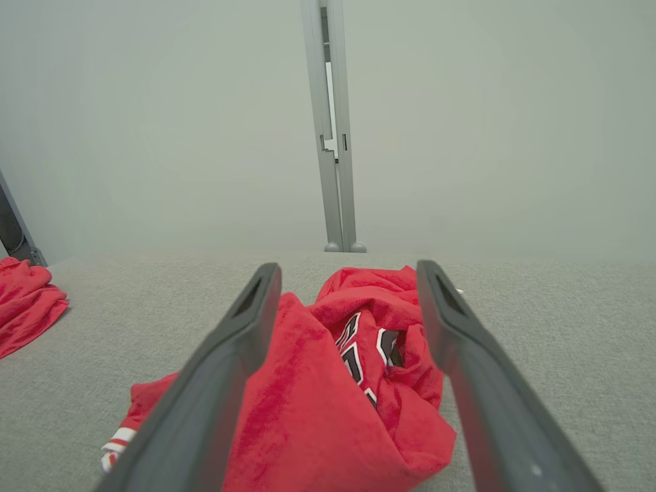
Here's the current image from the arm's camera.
Find the depth of point (302, 260). ~48.9 centimetres
Point (396, 313) and point (573, 203): which is further from the camera? point (573, 203)
So how far away from us is point (72, 374) in this picture? ~31.6 centimetres
What's the camera depth reading for point (203, 374)? ~6.9 centimetres
Any idea how far point (573, 203) is from point (396, 313)? ~64.4 centimetres
Depth-wise, point (402, 318) or point (385, 94): which comes first? point (402, 318)
